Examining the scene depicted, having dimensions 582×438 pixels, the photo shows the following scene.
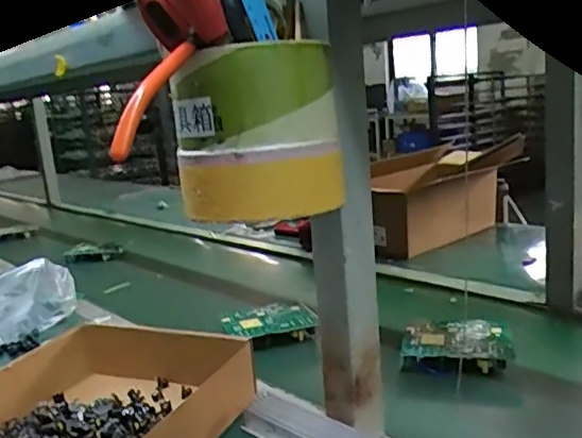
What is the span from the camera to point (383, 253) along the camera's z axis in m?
1.22

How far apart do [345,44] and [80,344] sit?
0.46 m

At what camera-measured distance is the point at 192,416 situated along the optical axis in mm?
545

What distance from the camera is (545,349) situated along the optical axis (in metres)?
0.74

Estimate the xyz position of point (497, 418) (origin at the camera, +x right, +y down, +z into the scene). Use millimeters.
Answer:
(212, 205, 612)

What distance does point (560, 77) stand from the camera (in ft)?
2.52

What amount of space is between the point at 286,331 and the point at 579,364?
371 mm

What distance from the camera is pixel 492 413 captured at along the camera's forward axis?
0.62m

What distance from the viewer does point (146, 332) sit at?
690mm

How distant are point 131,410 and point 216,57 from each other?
388mm

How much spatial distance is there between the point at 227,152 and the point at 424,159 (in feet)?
3.36

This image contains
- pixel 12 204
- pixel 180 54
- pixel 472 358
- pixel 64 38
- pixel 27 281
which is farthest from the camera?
pixel 12 204

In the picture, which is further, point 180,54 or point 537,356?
point 537,356

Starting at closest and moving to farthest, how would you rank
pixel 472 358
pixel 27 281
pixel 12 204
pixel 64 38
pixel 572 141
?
pixel 472 358 → pixel 572 141 → pixel 27 281 → pixel 64 38 → pixel 12 204

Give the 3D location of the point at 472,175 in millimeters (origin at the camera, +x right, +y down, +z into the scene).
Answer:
(367, -87, 1206)

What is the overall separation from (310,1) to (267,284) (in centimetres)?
123.6

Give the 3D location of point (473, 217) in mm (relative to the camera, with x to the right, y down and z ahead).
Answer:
(379, -3, 1240)

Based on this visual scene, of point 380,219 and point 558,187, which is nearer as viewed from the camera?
point 558,187

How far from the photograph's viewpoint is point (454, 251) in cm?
124.2

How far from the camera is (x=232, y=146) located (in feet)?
1.37

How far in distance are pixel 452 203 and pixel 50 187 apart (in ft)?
6.13

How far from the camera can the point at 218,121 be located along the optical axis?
411mm

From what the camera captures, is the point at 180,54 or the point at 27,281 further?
the point at 27,281
